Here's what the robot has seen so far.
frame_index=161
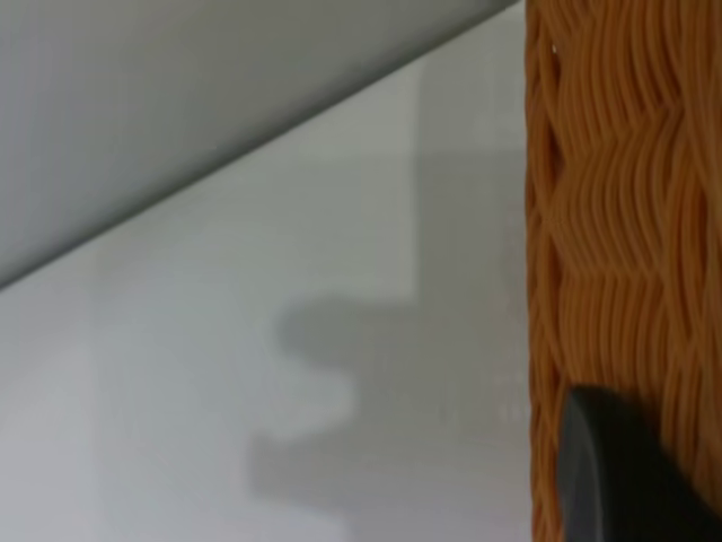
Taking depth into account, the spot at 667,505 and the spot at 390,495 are 23.7 cm apart.
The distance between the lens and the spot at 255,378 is 32.4 cm.
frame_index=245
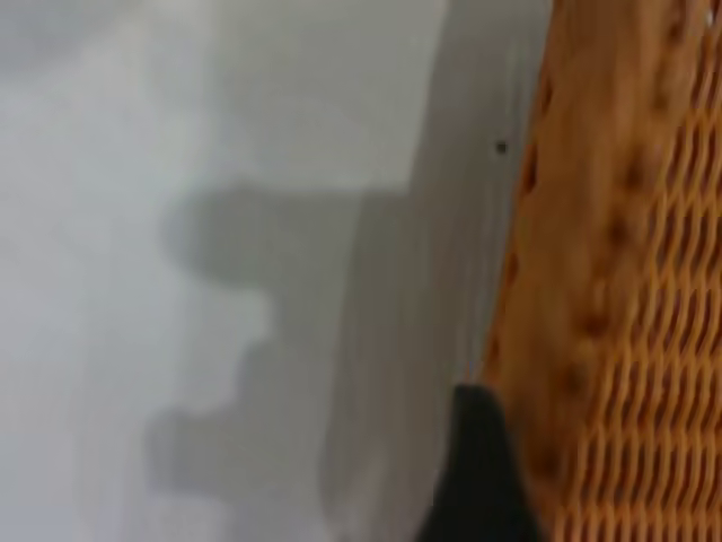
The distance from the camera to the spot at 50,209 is 21.5 cm.
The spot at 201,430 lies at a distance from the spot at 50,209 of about 8.4 cm.
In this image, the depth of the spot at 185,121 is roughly 22.0 cm.
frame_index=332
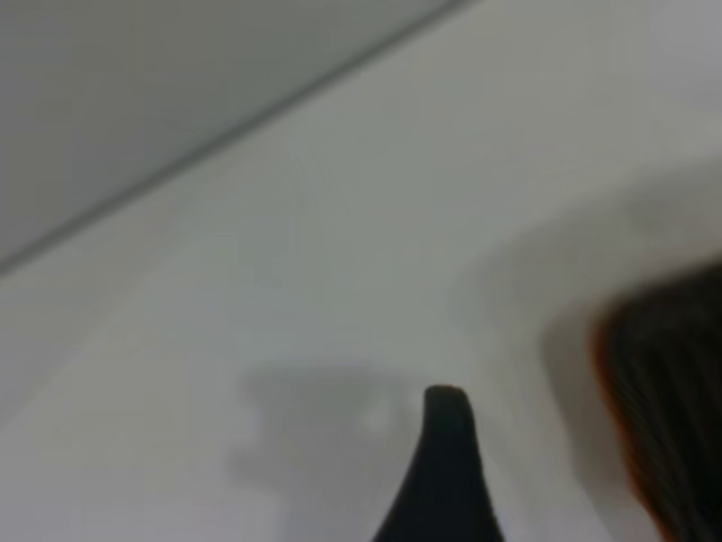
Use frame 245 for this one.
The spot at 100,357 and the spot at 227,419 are 4.5 cm apart.
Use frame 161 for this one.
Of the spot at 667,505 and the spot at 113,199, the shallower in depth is the spot at 667,505.
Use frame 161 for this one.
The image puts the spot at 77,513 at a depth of 31.8 cm.
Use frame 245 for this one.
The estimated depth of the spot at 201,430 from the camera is 22.7 cm.
